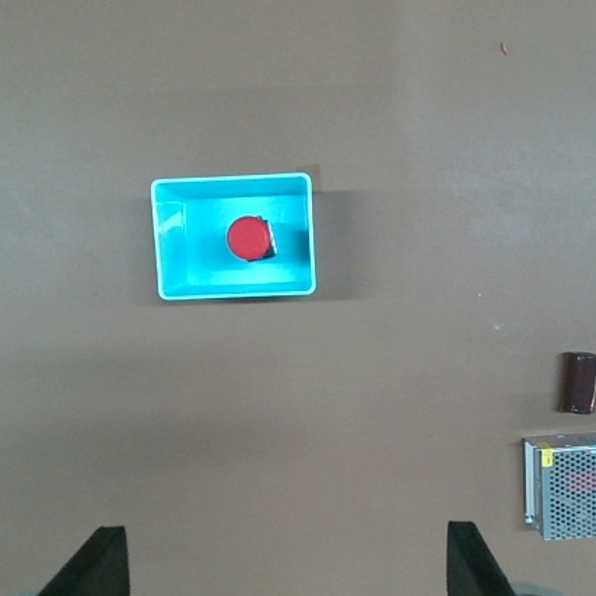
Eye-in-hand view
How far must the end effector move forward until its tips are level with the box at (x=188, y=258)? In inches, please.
15.9
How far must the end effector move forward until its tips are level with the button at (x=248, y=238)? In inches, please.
12.9
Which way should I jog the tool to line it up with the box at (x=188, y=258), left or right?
left
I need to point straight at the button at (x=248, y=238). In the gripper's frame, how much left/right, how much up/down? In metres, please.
left by 0.058, up by 0.117
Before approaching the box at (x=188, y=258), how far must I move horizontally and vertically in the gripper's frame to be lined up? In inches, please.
left by 5.1, up by 4.1
